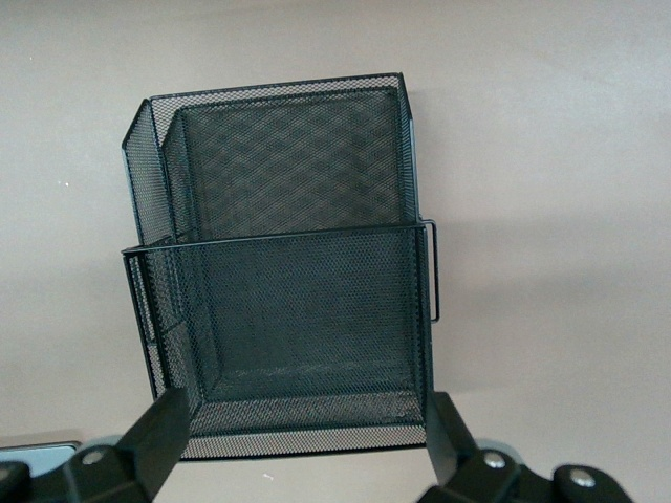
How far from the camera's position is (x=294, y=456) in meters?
0.357

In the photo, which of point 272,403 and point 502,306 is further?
point 502,306

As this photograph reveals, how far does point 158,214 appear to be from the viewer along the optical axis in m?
0.384

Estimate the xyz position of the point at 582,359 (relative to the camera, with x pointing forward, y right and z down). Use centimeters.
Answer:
(49.5, 30.1, 13.2)

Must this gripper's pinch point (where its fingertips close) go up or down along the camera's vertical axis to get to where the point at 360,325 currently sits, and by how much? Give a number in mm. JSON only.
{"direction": "down", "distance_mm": 27}

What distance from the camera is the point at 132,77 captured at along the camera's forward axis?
1.465 feet

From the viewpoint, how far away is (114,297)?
1.637 feet

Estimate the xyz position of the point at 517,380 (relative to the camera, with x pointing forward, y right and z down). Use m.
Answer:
(0.503, 0.224, 0.160)

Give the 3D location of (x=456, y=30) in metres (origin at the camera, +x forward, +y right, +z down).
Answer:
(0.427, 0.126, -0.236)

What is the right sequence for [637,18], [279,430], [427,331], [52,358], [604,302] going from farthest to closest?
[52,358]
[604,302]
[637,18]
[279,430]
[427,331]

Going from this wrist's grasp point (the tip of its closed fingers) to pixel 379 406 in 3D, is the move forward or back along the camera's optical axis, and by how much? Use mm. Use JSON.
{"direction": "forward", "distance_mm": 252}

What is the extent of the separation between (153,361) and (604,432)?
0.544 meters

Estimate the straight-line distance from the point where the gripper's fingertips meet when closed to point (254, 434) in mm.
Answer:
253

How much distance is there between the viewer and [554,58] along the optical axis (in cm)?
42.9

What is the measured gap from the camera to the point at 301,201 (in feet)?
1.537

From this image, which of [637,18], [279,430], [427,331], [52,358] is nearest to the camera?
[427,331]

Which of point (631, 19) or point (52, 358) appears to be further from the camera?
point (52, 358)

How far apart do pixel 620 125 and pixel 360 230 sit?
33.2 centimetres

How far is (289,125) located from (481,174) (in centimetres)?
22.2

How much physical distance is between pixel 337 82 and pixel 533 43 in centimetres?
22.2

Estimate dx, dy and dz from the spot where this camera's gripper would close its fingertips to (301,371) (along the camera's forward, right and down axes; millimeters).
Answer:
(335, -34, 86)

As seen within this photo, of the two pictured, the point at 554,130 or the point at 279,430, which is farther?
the point at 554,130

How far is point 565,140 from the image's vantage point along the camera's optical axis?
1.460ft

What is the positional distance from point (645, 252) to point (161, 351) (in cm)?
53.3

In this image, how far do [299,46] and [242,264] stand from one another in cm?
25.1

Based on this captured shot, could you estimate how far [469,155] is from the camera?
45.2 centimetres

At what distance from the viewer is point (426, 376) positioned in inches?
14.29
